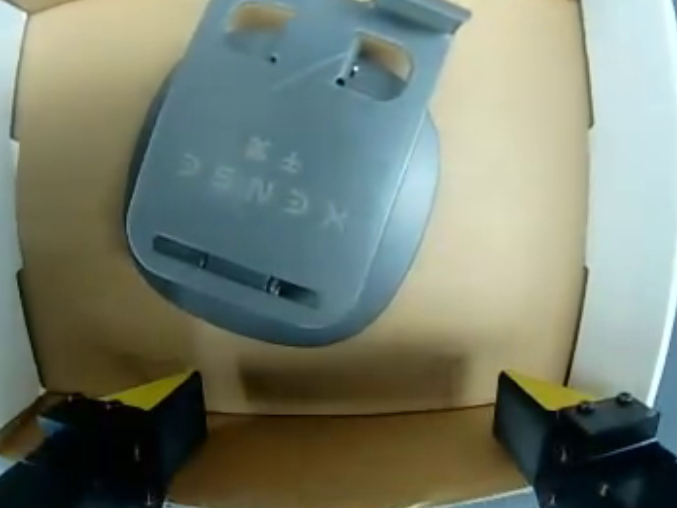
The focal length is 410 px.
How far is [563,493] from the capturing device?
65 mm

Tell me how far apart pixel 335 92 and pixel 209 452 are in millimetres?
117

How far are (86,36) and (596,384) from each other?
22.6cm

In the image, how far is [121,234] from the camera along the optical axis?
0.130 m

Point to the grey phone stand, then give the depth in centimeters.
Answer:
(283,174), 10.9 centimeters

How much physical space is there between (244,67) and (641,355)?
0.470 feet

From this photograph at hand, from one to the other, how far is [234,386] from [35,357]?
94mm

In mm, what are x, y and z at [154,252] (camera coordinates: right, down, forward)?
(-54, 0, 112)

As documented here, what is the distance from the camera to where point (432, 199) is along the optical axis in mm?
124

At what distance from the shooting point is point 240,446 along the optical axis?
0.123 meters

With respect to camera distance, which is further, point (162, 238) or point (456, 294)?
point (456, 294)

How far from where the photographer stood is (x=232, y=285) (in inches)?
4.48

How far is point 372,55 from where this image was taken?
114 millimetres

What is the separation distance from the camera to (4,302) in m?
0.120

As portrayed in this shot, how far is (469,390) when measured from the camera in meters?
0.141

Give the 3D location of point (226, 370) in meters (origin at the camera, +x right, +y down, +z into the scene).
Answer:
(-0.040, 0.042, 0.139)

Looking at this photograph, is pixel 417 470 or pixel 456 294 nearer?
pixel 417 470
